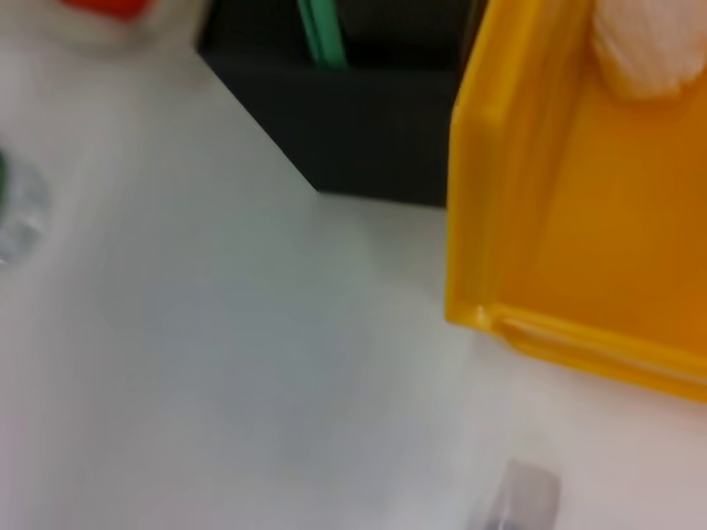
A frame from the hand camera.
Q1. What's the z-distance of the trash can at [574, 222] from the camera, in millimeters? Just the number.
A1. 241

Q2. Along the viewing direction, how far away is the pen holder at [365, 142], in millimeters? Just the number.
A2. 211

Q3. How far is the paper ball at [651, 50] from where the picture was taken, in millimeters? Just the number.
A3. 224

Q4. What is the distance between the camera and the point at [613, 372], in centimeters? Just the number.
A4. 19.3

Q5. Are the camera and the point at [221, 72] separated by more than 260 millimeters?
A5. no

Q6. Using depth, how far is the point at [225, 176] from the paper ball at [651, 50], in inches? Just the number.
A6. 6.7

